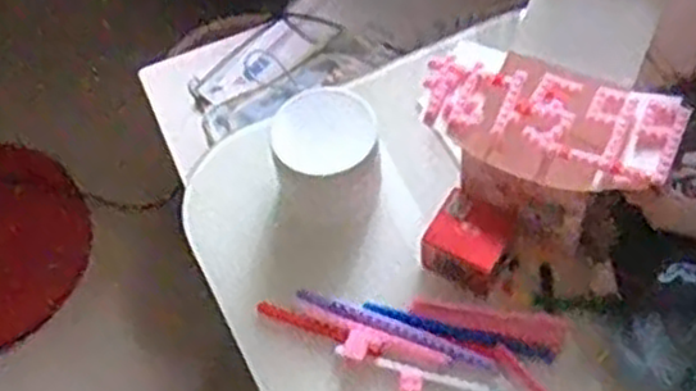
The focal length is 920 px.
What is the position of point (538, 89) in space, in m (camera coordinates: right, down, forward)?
(0.130, -0.072, 0.626)

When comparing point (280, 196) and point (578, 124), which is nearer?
point (578, 124)

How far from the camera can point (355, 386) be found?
0.63 m

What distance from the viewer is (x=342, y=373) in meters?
0.64

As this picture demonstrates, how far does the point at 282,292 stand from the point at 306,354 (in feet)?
0.18

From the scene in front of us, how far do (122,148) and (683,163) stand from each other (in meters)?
0.59

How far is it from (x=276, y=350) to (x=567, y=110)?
0.858 ft

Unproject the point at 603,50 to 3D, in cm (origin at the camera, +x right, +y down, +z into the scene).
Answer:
(18.1, -10.3, 65.3)

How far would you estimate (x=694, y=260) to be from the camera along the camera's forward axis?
1.968 ft

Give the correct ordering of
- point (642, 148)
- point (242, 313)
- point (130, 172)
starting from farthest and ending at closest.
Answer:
point (130, 172), point (242, 313), point (642, 148)

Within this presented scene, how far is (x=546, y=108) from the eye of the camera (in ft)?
2.03

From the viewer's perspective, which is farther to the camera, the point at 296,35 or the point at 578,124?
the point at 296,35

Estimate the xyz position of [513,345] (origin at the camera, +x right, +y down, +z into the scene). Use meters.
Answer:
(0.114, 0.103, 0.630)

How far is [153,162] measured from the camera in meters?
1.01

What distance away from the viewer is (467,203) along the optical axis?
0.65m

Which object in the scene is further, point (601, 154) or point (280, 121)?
point (280, 121)

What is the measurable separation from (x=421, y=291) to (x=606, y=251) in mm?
133

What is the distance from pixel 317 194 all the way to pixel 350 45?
12.88 inches

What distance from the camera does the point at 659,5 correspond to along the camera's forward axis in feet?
2.10

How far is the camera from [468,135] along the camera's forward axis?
623 mm

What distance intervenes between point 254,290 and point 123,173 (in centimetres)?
35.0

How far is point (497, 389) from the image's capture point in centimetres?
61.9

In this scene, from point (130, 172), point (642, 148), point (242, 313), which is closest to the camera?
point (642, 148)
